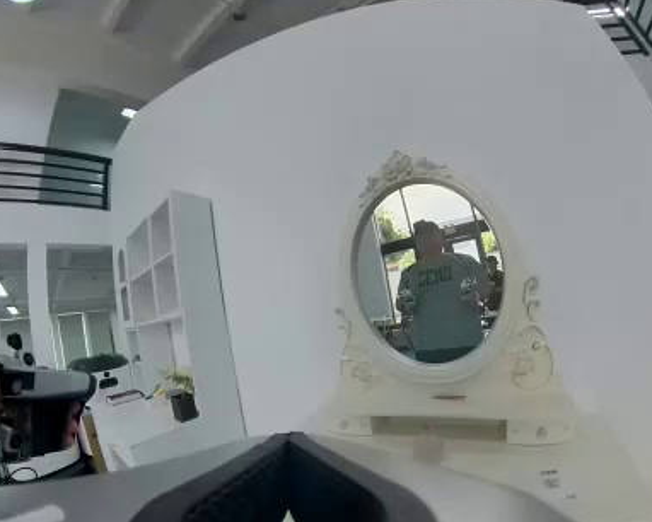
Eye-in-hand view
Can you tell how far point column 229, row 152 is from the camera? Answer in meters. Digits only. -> 1.357
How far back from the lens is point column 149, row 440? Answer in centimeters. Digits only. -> 76.8
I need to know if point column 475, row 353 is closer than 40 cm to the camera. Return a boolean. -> false
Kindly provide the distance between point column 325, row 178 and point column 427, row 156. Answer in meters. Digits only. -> 0.382
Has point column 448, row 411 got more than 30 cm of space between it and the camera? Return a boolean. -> true
